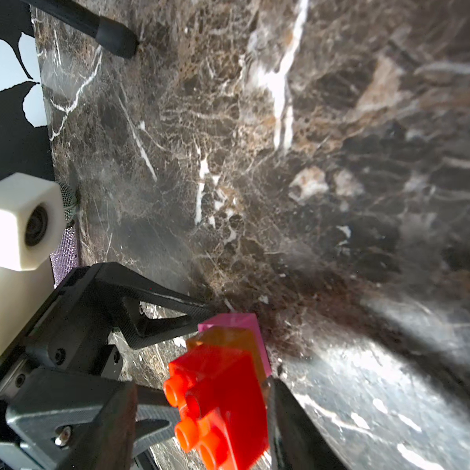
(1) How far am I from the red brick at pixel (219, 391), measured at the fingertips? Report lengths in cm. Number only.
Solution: 0.9
